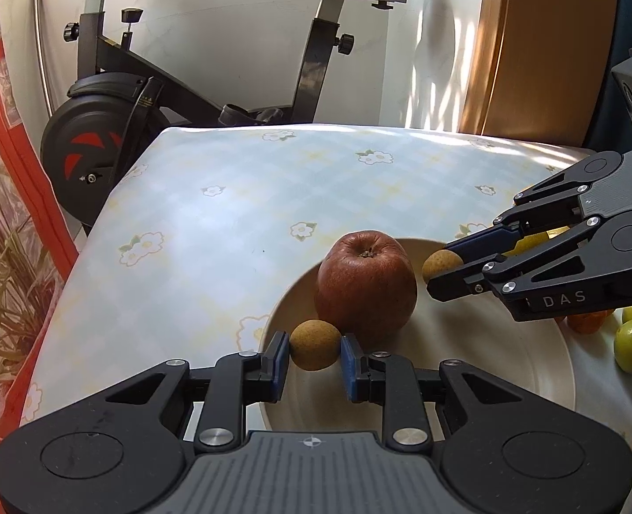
From the exercise bike at (99, 140) to the table at (231, 193) it is 67.8 centimetres.
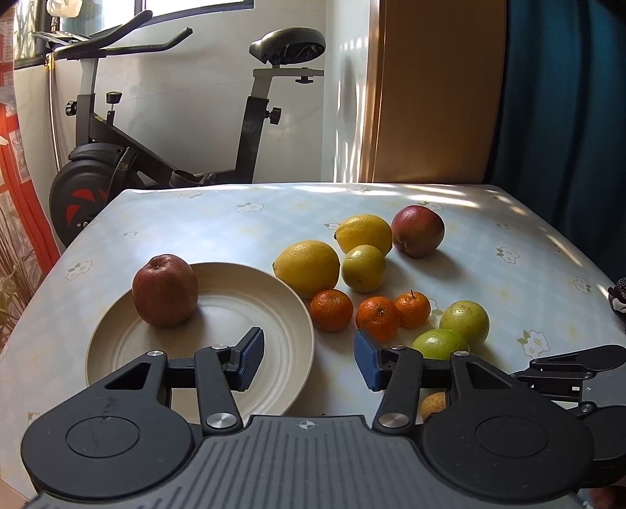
From the spot at pixel (489, 300) to the plate at (274, 376) it is 25.4 centimetres.
